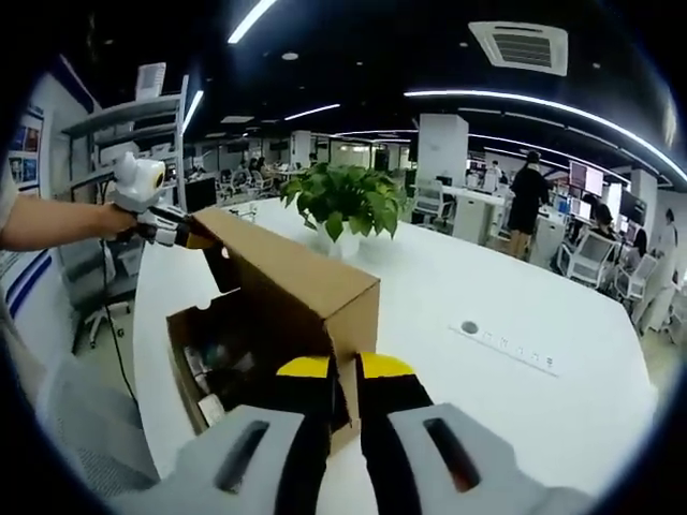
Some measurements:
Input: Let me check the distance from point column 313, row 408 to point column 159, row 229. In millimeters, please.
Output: ~303mm
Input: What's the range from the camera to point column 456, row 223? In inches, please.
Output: ~111.5in
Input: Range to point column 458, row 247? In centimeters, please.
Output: ~84.8cm
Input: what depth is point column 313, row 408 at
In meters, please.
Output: ~0.064m
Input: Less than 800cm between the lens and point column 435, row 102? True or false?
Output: true
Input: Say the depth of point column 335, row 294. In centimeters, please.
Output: ~10.6cm
